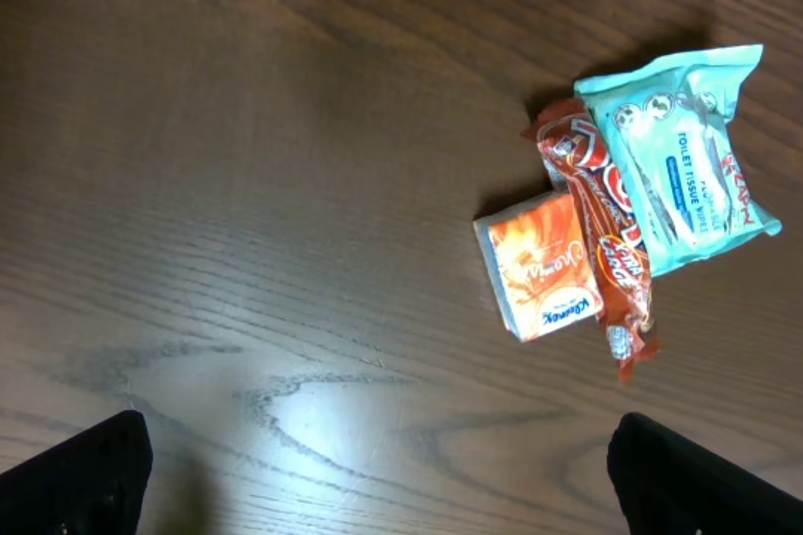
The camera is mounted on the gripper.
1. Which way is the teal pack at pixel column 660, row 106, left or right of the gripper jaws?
right
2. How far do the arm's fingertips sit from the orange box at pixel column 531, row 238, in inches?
7
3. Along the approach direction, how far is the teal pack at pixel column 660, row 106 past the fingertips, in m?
0.19
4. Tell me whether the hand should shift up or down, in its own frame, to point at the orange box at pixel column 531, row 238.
down
